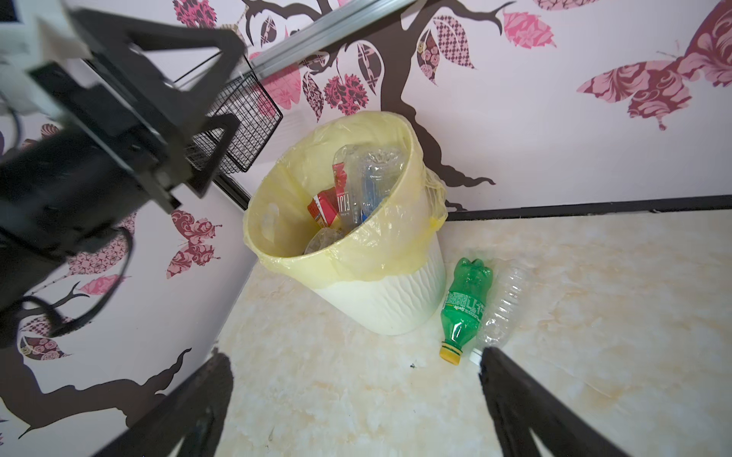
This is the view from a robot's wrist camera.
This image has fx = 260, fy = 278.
**left or right for the green bottle seen at (463, 308)**
right

**Determine if the end effector, advanced 50cm along its pointing direction, would still be short of the green bottle seen at (463, 308). (Y/N)**
N

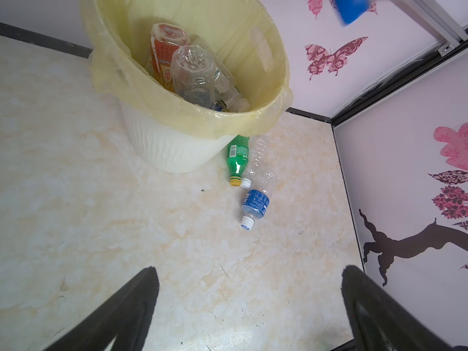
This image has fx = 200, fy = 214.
**left or right for the green plastic bottle seen at (238, 148)**
left

**Determine if the end effector, advanced 70cm along its pointing direction, would still be short of the white cap seen at (248, 222). (Y/N)**
N

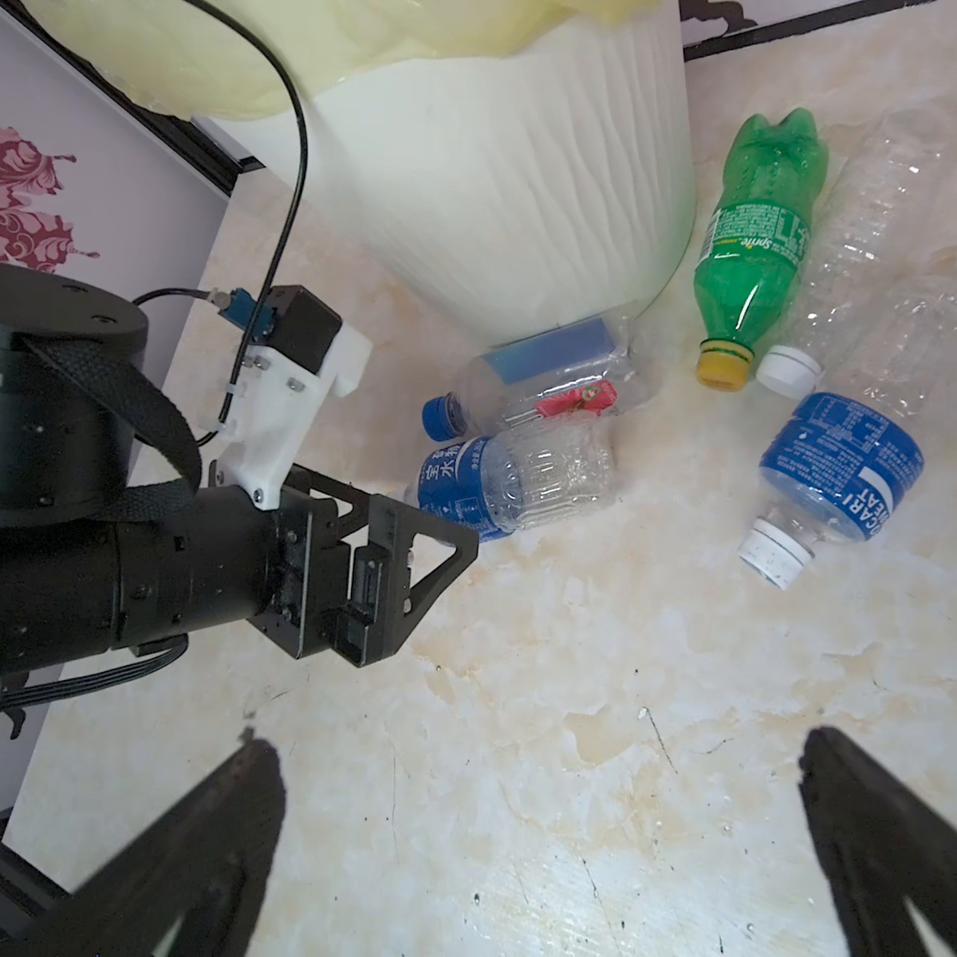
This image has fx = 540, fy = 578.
**left or right for the blue-labelled bottle seen at (842, 466)**
right

**Determine if the end effector, advanced 40cm along its pointing direction, would still be short of the green bottle seen at (778, 157). (Y/N)**
N

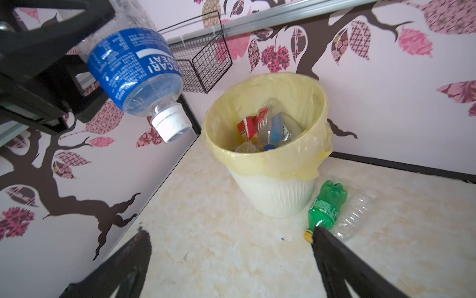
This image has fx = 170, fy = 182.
**left or right for the blue label seen at (133, 56)**
left

**Determine if the end effector, advanced 10cm along its pointing direction, would still be short of the blue label seen at (133, 56). (Y/N)**
N

